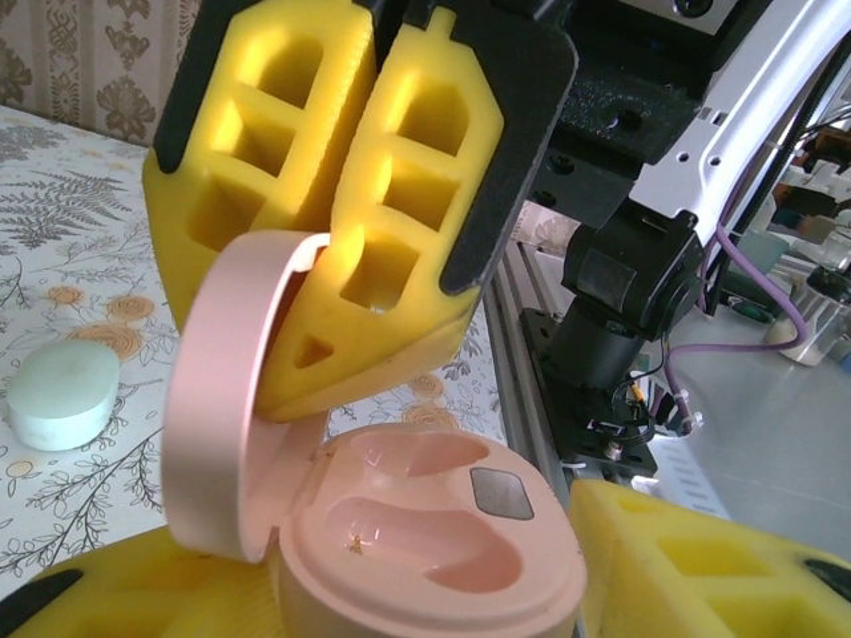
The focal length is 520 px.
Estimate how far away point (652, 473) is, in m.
0.349
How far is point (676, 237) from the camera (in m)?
0.319
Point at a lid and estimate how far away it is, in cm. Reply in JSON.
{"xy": [220, 451], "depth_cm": 5.1}
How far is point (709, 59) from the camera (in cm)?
9.4
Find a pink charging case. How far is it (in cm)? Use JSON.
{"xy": [400, 528], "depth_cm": 6.7}
